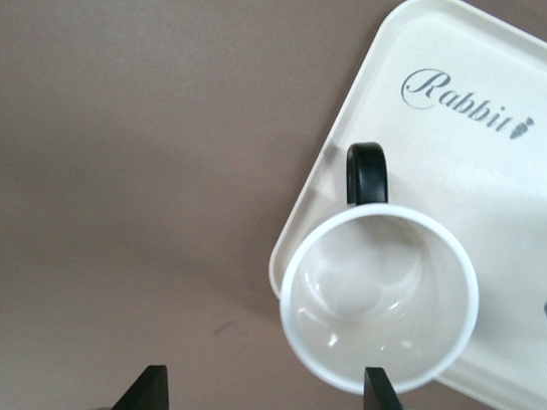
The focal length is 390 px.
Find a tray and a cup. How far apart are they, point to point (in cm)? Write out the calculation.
Tray: at (486, 118), depth ≈ 25.1 cm
Cup: at (379, 291), depth ≈ 27.2 cm
Difference in the image plane ≈ 13.2 cm
Depth difference = 27.2 - 25.1 = 2.1 cm
Distance = √(difference in the image plane² + depth difference²) = √(13.2² + 2.1²) = 13.4 cm
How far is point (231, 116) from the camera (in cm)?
26.0
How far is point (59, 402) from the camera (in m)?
0.30
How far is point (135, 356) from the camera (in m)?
0.29
